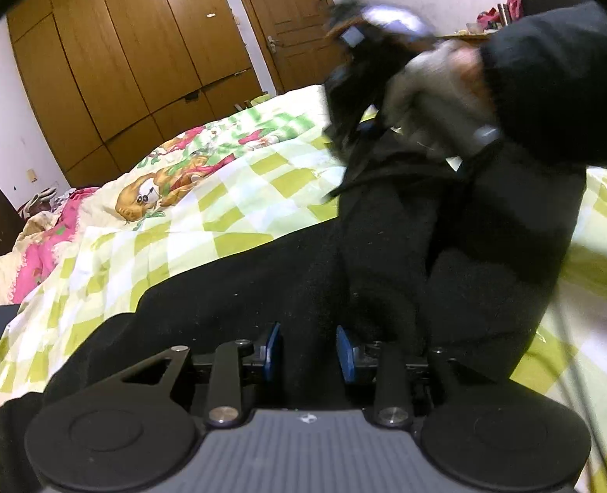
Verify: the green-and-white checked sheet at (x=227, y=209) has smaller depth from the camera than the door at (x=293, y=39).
Yes
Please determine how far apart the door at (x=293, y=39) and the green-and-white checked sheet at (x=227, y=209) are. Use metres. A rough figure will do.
2.9 m
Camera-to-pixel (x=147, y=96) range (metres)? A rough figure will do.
1.8 m
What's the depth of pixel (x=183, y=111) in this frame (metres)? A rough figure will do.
1.9 m
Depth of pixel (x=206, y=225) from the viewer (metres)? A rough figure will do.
0.4 m
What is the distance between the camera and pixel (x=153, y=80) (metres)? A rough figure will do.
1.7 m
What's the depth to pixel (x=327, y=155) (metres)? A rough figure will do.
0.4 m
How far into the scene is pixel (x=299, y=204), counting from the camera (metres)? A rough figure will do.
0.3 m
